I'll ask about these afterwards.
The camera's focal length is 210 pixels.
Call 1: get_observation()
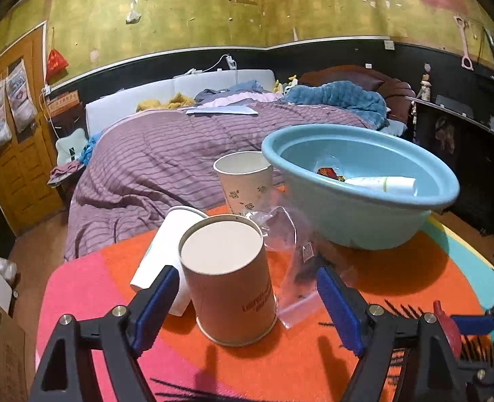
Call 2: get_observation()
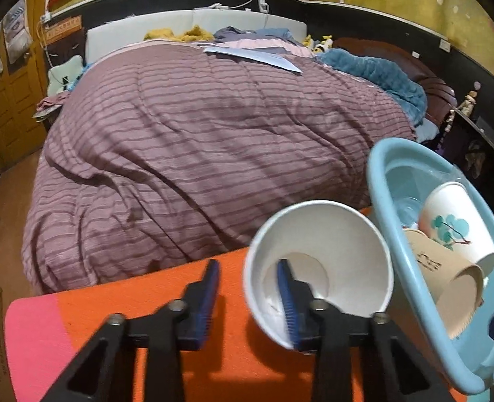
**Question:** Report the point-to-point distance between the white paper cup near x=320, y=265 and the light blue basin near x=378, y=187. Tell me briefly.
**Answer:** Approximately 6 cm.

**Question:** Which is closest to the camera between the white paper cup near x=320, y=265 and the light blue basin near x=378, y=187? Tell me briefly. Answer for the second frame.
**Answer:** Closer: the light blue basin

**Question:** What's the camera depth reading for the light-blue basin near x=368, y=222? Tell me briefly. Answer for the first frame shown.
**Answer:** 17 cm or so.

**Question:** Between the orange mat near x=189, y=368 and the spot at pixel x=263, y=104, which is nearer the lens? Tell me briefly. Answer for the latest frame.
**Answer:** The orange mat near x=189, y=368 sits closer.

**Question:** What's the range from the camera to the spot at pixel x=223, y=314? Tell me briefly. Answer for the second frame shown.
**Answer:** I'd estimate 14 cm.

